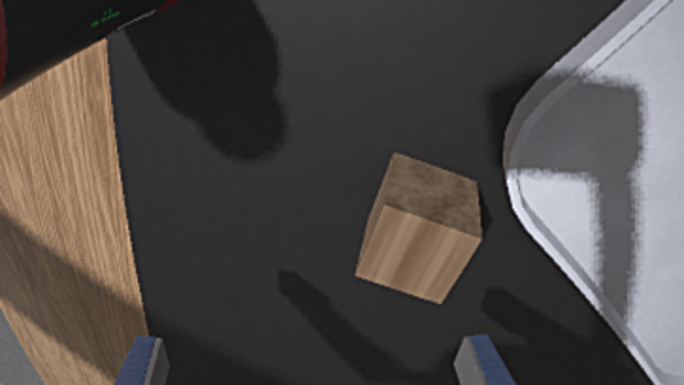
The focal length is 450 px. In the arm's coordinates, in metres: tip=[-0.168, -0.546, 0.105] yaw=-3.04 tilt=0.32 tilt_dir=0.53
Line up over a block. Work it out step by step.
Block: pixel (421, 229)
Where the gripper would land: (354, 222)
Offset right in the picture: about 0.022 m
Offset up in the picture: about 0.028 m
Picture right, in the arm's axes = (cos(yaw), sin(yaw)) = (cos(-3.04), sin(-3.04)) = (-0.995, -0.101)
Picture up, in the arm's axes = (-sin(yaw), cos(yaw)) = (0.101, -0.995)
Move = offset right * picture right + offset up * picture up = 0.022 * (-0.995, -0.101) + 0.028 * (0.101, -0.995) = (-0.019, -0.030) m
Target = tip + move = (-0.168, -0.546) + (-0.019, -0.030) = (-0.187, -0.576) m
Distance to move = sqrt((-0.019)^2 + (-0.030)^2) = 0.036 m
Already lined up (within 0.02 m)? 0.036 >= 0.02, so no
